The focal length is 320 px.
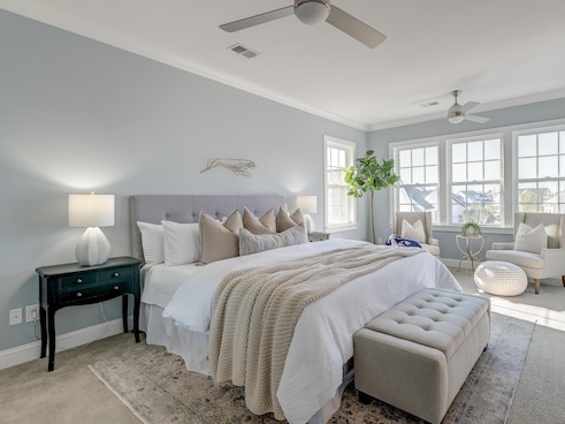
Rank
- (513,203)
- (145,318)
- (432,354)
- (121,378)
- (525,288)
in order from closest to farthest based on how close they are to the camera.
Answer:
(432,354) → (121,378) → (145,318) → (525,288) → (513,203)

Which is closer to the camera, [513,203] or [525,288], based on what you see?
[525,288]

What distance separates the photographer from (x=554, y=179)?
457 centimetres

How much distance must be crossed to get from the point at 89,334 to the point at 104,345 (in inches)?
7.2

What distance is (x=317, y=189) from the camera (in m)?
5.58

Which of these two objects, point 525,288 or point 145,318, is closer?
point 145,318

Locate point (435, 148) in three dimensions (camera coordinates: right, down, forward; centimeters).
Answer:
(293, -122, 585)

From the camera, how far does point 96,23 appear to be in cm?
295

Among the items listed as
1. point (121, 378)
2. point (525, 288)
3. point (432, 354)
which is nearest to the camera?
point (432, 354)

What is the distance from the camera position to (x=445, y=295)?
8.24 feet

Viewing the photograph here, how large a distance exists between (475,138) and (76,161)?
574cm

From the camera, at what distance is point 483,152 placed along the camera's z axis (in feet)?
17.3

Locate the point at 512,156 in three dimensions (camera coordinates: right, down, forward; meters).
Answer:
(3.79, -0.92, 4.92)

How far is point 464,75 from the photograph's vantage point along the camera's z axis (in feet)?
12.6

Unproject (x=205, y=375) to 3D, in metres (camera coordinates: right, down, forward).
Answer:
(-0.54, 1.18, 2.44)

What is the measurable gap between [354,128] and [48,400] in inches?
233

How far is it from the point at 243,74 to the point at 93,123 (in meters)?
1.79

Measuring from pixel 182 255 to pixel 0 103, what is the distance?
1.79m

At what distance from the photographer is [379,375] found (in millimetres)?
1847

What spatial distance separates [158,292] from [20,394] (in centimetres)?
102

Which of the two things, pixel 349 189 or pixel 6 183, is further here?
pixel 349 189

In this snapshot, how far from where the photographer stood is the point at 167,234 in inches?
123

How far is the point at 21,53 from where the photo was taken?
2705mm
